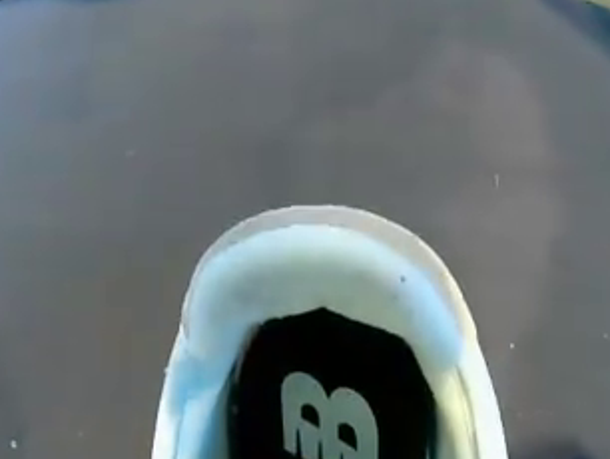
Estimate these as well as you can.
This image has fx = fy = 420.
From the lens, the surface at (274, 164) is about 21.0 cm away.
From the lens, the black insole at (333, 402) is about 10.9 cm away.
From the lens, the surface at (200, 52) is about 25.0 cm away.
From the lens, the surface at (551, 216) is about 19.2 cm away.
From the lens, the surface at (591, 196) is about 19.6 cm away.
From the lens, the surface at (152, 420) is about 16.2 cm away.
